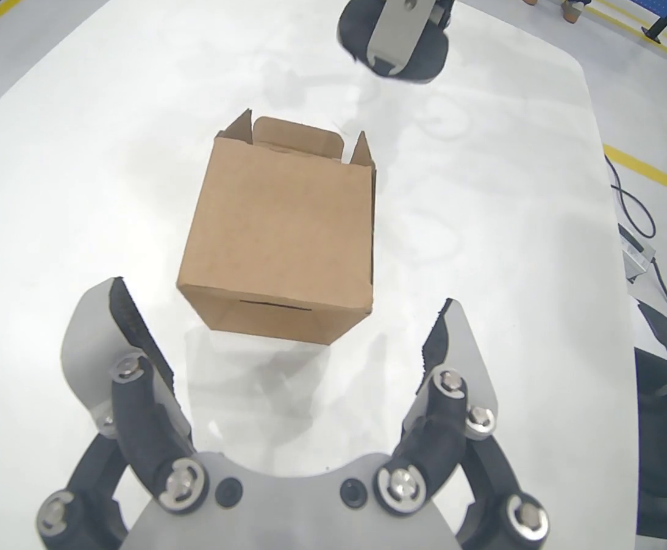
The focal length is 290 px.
[request] the point at (118, 211) further from lens than the point at (453, 210)
Write 1 for yes and 0 for no.
[reply] 0
[request] between the point at (376, 382) and the point at (100, 44) which is further from camera
[reply] point at (100, 44)
[request] Quick check: how far is the point at (453, 210) from the point at (376, 382) (inches)?
[reply] 6.5
[request] The point at (27, 0): less than 24 inches from camera? Write 1 for yes and 0 for no.
[reply] 0
[request] I want to know how far the point at (506, 217) is from the camera. (Unit: inches)
[reply] 11.1
[request] Depth estimate for the point at (313, 96), please. (Unit: inches)
[reply] 11.2
